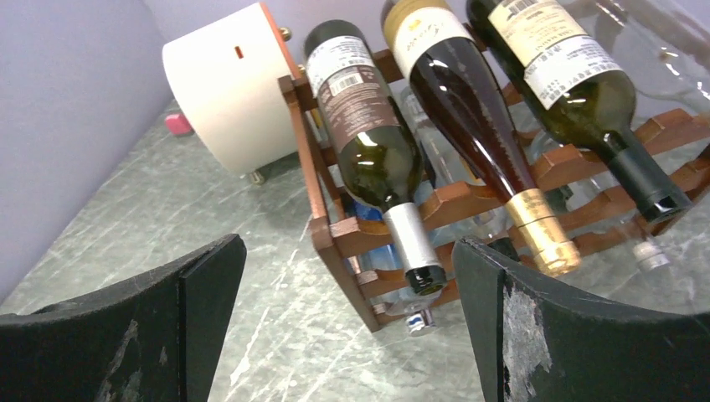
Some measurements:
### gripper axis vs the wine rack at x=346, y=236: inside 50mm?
no

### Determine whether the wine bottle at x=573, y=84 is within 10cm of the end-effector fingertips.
no

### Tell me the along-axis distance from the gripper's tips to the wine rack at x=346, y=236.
85mm

